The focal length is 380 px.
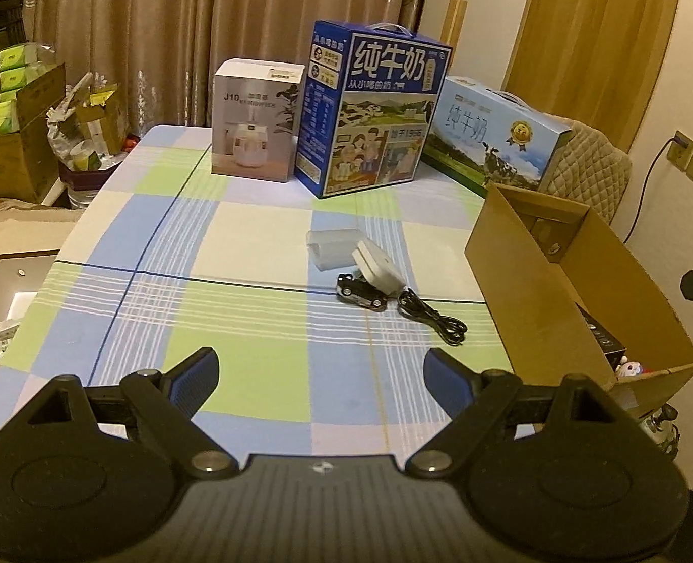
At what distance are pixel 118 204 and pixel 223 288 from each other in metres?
0.243

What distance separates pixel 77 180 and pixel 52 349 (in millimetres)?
900

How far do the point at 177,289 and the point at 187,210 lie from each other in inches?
6.31

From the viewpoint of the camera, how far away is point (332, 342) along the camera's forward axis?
1.311ft

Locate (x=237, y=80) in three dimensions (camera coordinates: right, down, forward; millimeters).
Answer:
(-159, -296, 484)

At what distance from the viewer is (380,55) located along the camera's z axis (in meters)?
0.466

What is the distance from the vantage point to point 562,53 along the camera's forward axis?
646mm

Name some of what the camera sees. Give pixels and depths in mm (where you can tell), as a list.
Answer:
- black cable (431, 316)
- tall blue milk carton (373, 111): 531 mm
- white charger (378, 260): 432 mm
- black toy car (361, 292): 441 mm
- translucent bag (332, 247): 484 mm
- light-blue milk carton (494, 136): 650 mm

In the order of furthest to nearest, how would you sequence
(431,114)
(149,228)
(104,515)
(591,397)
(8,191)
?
(8,191) → (431,114) → (149,228) → (591,397) → (104,515)

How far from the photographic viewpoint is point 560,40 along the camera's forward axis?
2.043 feet

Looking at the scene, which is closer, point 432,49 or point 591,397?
point 591,397

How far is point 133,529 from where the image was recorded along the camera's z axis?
40mm

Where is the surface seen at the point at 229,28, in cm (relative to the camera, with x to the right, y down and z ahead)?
(-45.0, -99.9, 119.2)

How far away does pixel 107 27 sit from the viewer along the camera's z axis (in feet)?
3.512

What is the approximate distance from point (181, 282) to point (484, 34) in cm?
91.8

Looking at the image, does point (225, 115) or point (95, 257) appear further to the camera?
point (225, 115)

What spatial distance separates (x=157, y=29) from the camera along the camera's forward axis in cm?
114.7

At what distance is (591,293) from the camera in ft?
1.700
